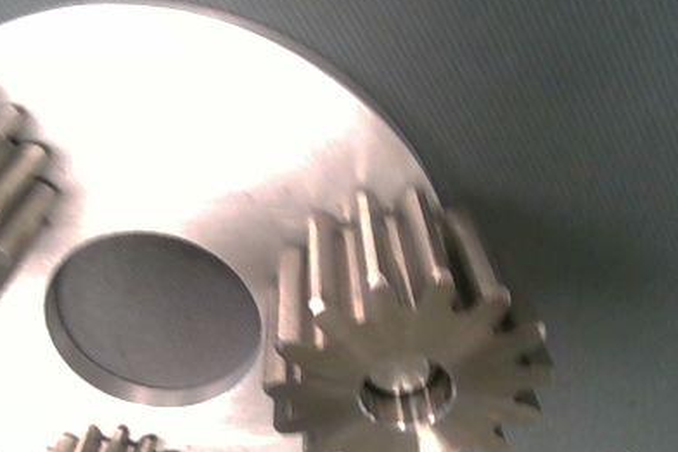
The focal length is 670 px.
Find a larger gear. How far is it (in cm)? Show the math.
Pixel: (403, 359)
Edge pixels: (275, 427), (491, 268)
Size in pixels = sqrt((491 - 275)**2 + (427 - 268)**2) = 268 px
Real size ~ 4.7 cm
Depth = focal length * real size / size in pixels = 670 * 4.7 / 268 = 11.8 cm
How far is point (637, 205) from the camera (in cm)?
13.6
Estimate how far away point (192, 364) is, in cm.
16.9
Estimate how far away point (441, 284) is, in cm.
10.3
